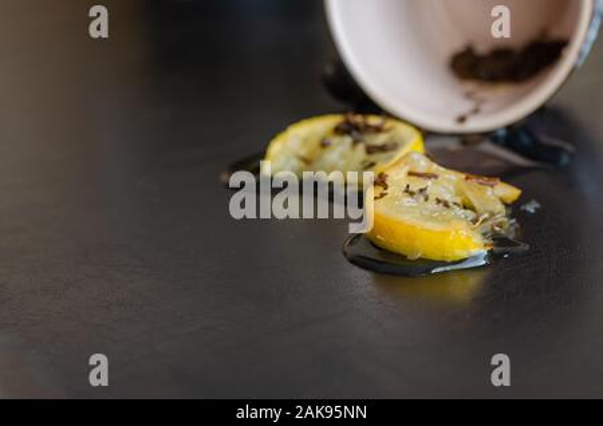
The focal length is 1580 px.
> what depth is pixel (513, 86) at
Options: 7.9 inches | 12.6 inches | 31.8 inches | 20.0 inches
20.0 inches
> Give the depth of the lemon slice @ (342, 145) relative to the camera.
Options: 11.5 inches | 32.2 inches | 19.2 inches | 54.0 inches
19.2 inches
> I'm wondering how far the lemon slice @ (342, 145) is from pixel (268, 322).
Options: 8.5 inches | 3.9 inches
3.9 inches
